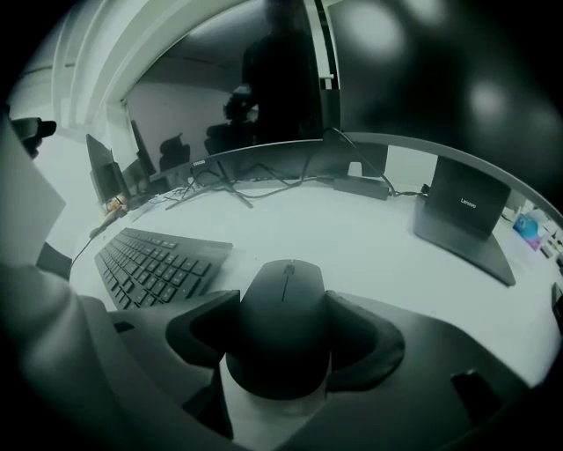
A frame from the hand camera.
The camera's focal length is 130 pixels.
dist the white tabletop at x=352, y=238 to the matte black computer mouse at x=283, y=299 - 0.12 meters
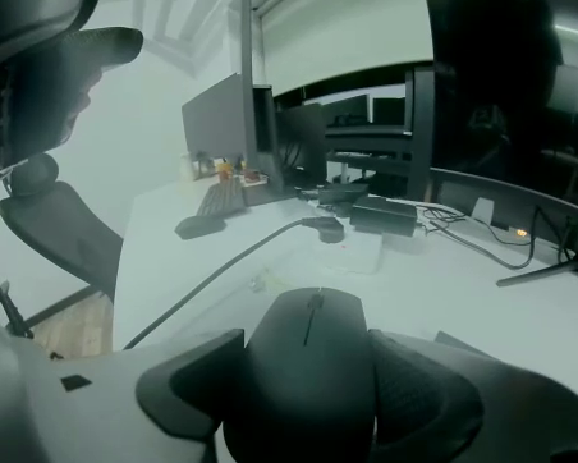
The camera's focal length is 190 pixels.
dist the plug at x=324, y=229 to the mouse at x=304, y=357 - 0.18 meters
